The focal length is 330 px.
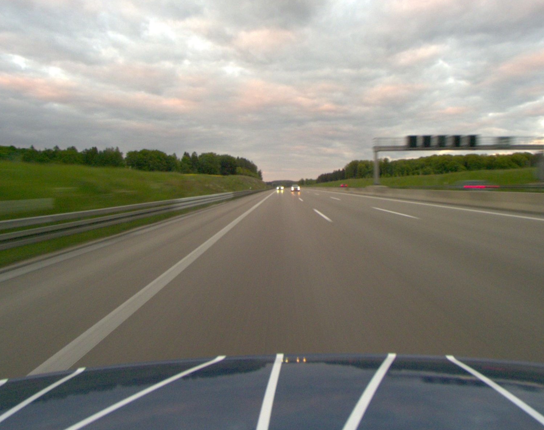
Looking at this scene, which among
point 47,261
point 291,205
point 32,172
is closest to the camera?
point 47,261

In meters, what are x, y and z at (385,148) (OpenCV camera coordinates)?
(13.70, -8.07, 39.07)

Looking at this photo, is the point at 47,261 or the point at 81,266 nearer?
the point at 81,266

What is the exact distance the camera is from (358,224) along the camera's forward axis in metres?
12.8

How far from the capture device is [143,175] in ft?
97.5

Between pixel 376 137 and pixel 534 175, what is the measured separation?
77.5ft

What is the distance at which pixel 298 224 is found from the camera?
43.9 ft

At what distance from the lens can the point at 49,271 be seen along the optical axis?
23.4ft

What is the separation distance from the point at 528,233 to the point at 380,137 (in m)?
31.6

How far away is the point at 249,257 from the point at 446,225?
7.99 m

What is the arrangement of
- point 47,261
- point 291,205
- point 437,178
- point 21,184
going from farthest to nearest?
point 437,178 → point 291,205 → point 21,184 → point 47,261

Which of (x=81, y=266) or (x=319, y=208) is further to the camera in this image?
(x=319, y=208)

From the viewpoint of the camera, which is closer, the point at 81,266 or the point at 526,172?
the point at 81,266

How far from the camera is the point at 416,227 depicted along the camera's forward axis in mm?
11447

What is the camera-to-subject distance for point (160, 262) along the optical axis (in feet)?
24.9

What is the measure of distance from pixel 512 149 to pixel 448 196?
87.3 ft

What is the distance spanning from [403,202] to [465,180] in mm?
43537

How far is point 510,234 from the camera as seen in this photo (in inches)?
375

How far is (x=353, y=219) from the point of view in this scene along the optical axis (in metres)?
14.5

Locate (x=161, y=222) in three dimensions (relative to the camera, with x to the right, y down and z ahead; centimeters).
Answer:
(-502, 31, 1539)

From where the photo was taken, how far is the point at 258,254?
26.2 feet

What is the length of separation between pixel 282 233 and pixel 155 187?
60.1 ft

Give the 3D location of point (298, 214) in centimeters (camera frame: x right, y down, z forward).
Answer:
(143, -8, 1799)
